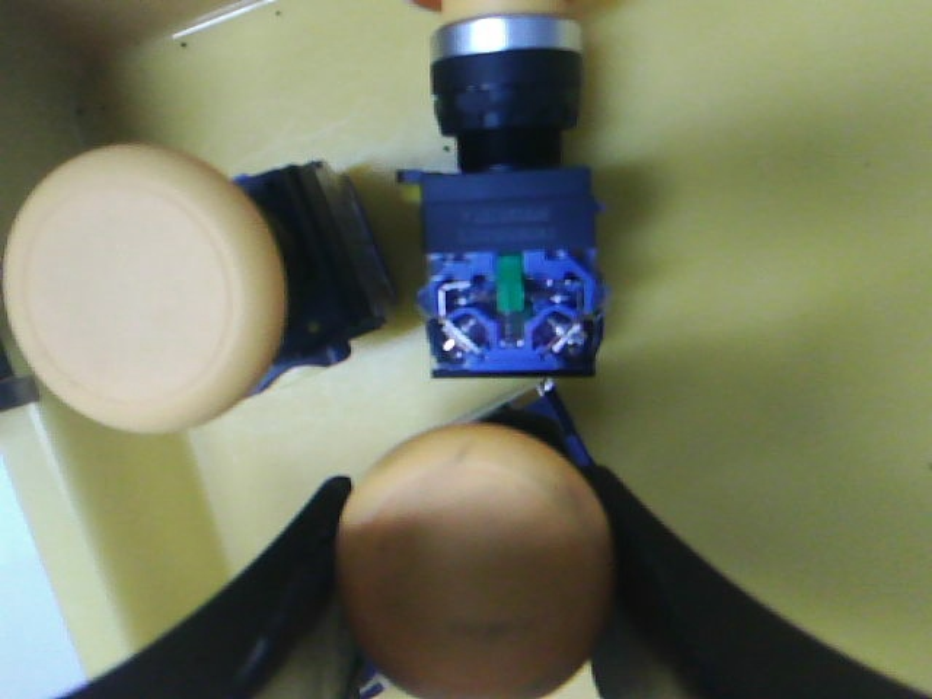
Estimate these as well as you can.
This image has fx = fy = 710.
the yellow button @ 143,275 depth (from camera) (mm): 93
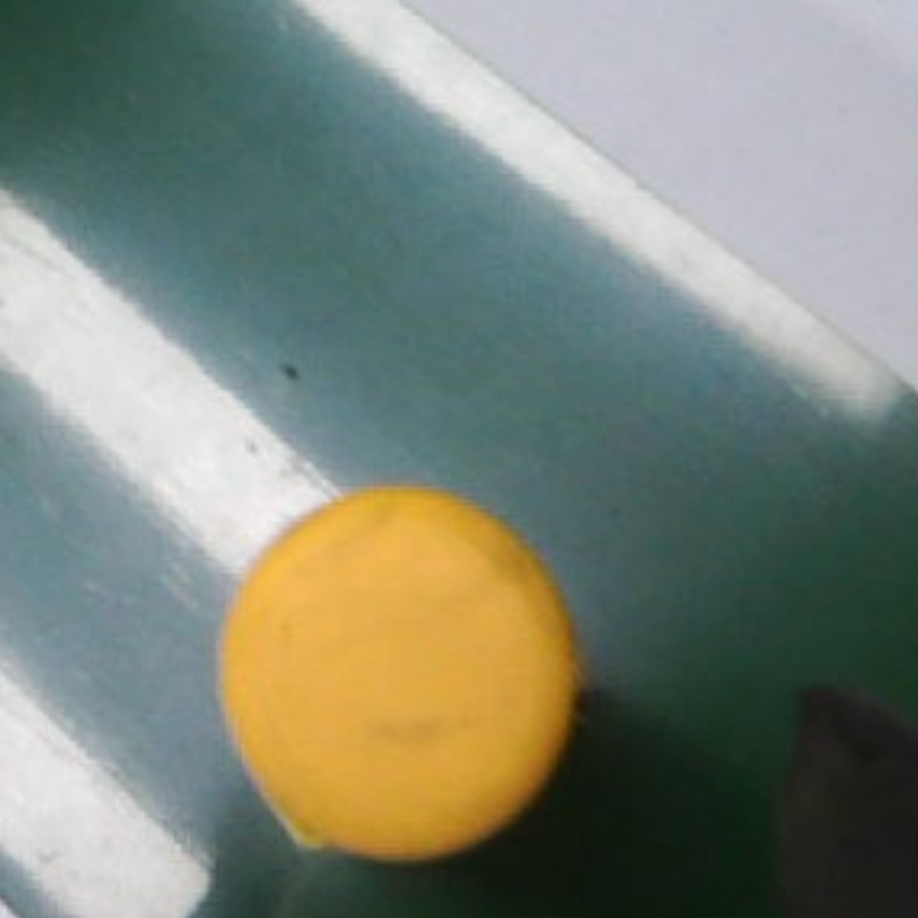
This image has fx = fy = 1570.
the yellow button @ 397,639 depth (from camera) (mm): 158
